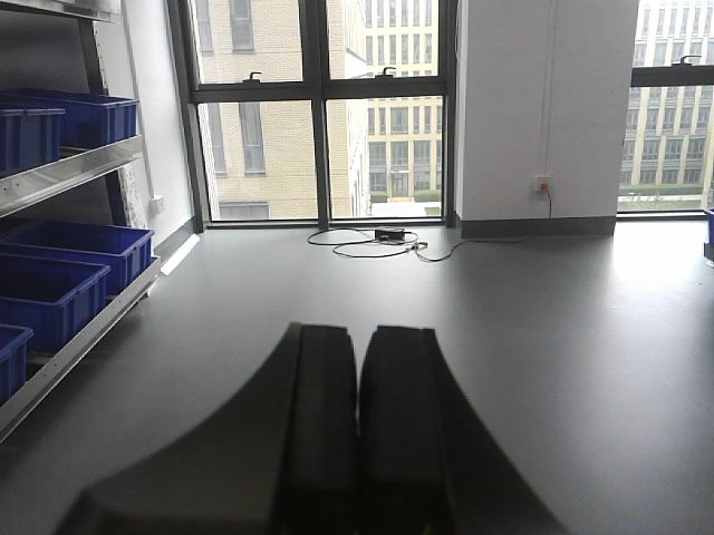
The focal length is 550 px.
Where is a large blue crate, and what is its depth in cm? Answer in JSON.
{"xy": [18, 351], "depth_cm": 137.4}
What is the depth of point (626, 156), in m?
3.224
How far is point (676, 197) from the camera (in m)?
3.280
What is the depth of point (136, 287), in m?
2.096
